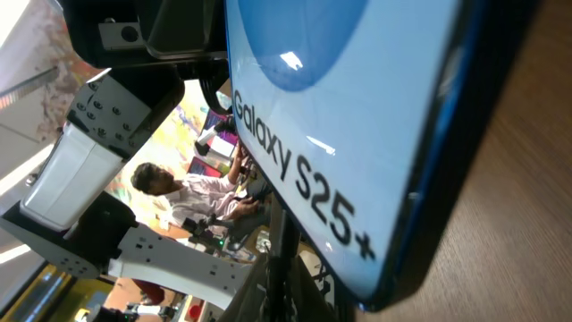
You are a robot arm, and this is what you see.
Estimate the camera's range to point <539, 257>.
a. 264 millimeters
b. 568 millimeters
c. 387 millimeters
a
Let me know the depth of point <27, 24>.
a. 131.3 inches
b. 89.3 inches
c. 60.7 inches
b
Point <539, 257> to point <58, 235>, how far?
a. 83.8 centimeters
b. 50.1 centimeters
b
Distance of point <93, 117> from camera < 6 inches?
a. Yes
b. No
b
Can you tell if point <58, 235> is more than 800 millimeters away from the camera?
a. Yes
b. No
b
